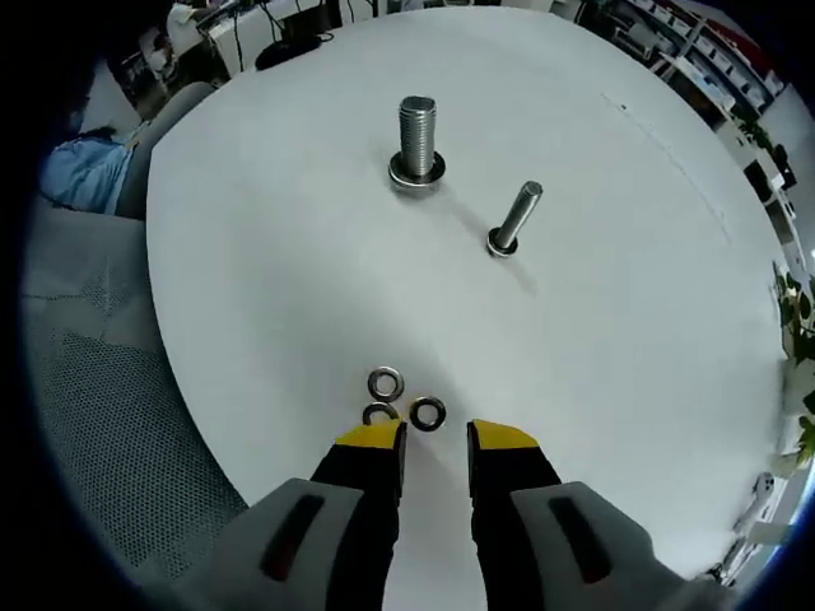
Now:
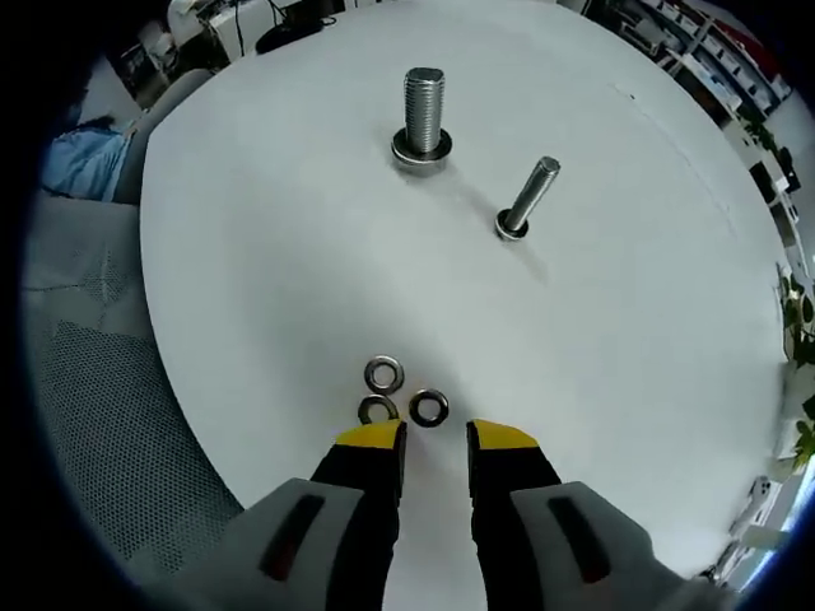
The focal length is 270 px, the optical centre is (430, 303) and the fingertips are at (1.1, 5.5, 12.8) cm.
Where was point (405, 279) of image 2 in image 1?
[402, 294]
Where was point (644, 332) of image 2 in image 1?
[636, 338]
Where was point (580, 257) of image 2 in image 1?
[569, 269]
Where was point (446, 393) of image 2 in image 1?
[443, 400]
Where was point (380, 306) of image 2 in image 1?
[379, 319]
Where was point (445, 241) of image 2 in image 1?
[439, 258]
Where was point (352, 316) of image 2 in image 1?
[353, 329]
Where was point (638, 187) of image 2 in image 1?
[628, 197]
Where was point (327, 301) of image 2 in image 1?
[329, 315]
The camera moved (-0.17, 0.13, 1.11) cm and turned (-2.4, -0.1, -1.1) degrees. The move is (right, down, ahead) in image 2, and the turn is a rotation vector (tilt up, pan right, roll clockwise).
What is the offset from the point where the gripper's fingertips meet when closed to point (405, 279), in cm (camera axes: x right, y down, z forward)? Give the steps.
Match in image 1: (402, 294)
Lens distortion: small
Without the rotation = (402, 294) rotated by (2.4, 0.1, 1.1) degrees = (403, 282)
Parallax in y = 282 - 279 = 3 px, too small to triangulate
Depth by eye ≈ 13.9 cm
Right of the camera = (x - centre x) * depth / focal length = (405 - 430) * 13.9 / 270 = -1.3 cm
Down from the camera = (y - centre y) * depth / focal length = (279 - 303) * 13.9 / 270 = -1.2 cm
From the fingertips = (right, down, depth) - fingertips = (-1.3, -1.2, 13.9) - (1.1, 5.5, 12.8) = (-2.4, -6.7, 1.1) cm
Is that point where the fingertips would close? no
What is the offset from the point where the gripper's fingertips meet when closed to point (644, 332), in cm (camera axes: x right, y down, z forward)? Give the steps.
Match in image 1: (636, 338)
Lens distortion: too large to triangulate
Depth by eye ≈ 14.0 cm
Right of the camera ≈ 14.6 cm
Down from the camera ≈ 2.0 cm
From the fingertips = (right, down, depth) - fingertips = (14.6, 2.0, 14.0) - (1.1, 5.5, 12.8) = (13.5, -3.5, 1.2) cm
Is that point where the fingertips would close? no
